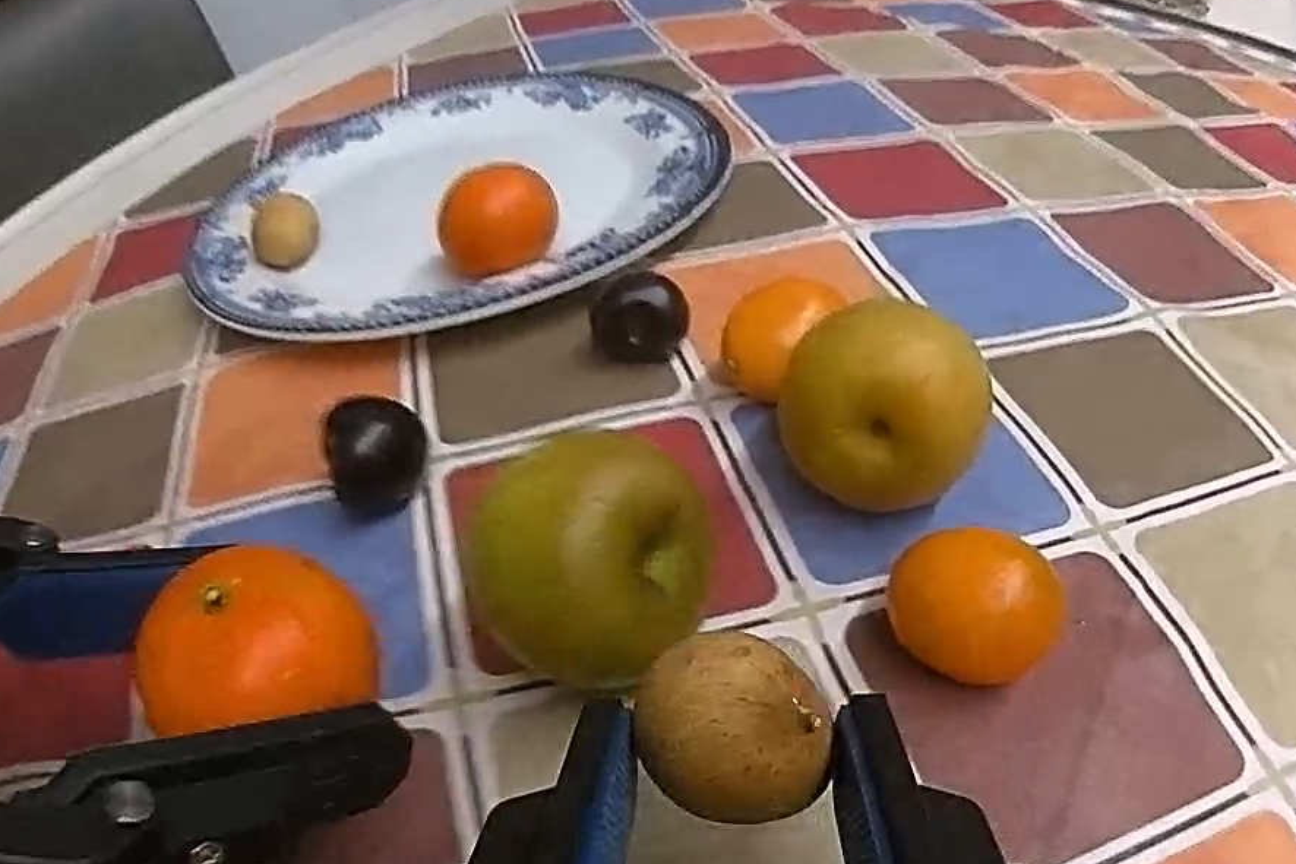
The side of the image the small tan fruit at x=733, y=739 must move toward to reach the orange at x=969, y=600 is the right.
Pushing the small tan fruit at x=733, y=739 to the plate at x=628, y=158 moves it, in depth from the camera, farther
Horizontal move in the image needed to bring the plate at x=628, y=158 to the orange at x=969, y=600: right.
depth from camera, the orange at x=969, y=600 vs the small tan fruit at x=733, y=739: farther
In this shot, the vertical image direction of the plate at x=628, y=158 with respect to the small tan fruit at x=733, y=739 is up.
